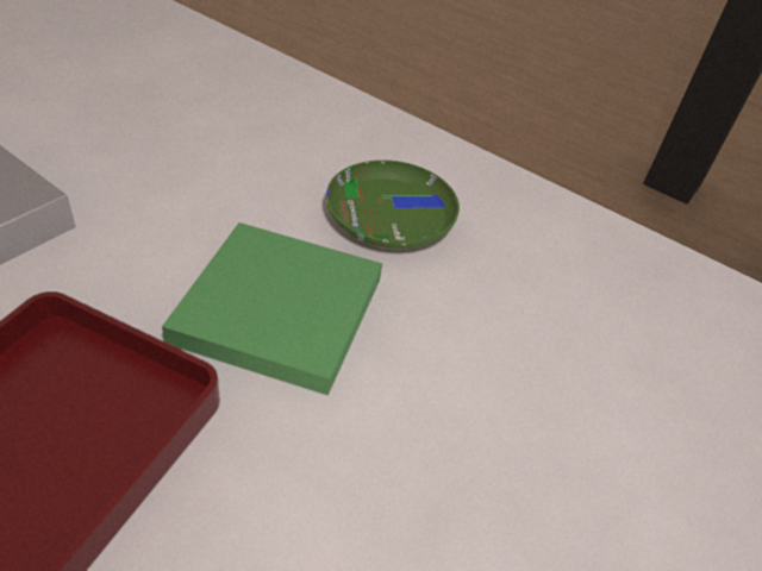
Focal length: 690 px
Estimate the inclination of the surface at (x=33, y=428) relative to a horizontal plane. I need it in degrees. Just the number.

0

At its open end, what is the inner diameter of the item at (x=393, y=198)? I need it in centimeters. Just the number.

6.0

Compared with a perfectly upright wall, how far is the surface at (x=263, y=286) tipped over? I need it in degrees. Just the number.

90

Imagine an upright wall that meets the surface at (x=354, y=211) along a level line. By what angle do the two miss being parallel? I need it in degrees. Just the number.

90

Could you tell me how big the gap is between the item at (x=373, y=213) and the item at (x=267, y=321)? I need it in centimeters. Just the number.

1.3

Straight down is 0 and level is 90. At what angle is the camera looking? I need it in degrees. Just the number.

46

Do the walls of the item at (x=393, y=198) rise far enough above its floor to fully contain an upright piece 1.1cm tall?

No

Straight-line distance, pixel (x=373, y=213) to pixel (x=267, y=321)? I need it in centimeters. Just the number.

8.9

